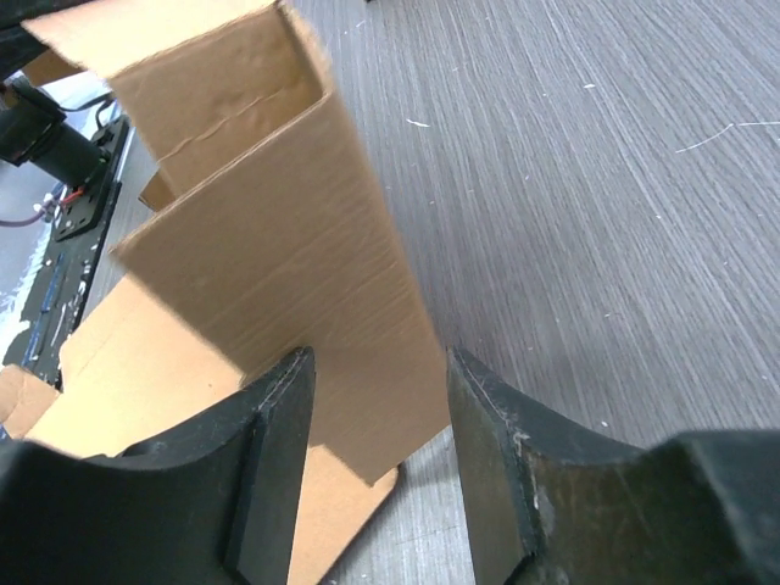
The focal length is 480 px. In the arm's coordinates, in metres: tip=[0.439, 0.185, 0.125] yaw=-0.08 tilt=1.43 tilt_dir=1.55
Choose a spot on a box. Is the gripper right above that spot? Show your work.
Box: pixel (269, 255)
Spot straight below the gripper: (442, 417)
Error right in the picture ~ -0.012 m
Error up in the picture ~ 0.012 m
Picture right, in the arm's axes = (cos(yaw), sin(yaw)) = (cos(-0.08), sin(-0.08)) = (0.997, -0.080)
Picture up, in the arm's axes = (-sin(yaw), cos(yaw)) = (0.080, 0.997)
Move = error right * picture right + error up * picture up = -0.012 * (0.997, -0.080) + 0.012 * (0.080, 0.997) = (-0.011, 0.013) m
New position = tip + move = (0.439, 0.185) + (-0.011, 0.013) = (0.428, 0.198) m
Length of the move = sqrt((-0.011)**2 + 0.013**2) = 0.017 m
Lined up (within 0.02 m)? 0.017 < 0.02, so yes
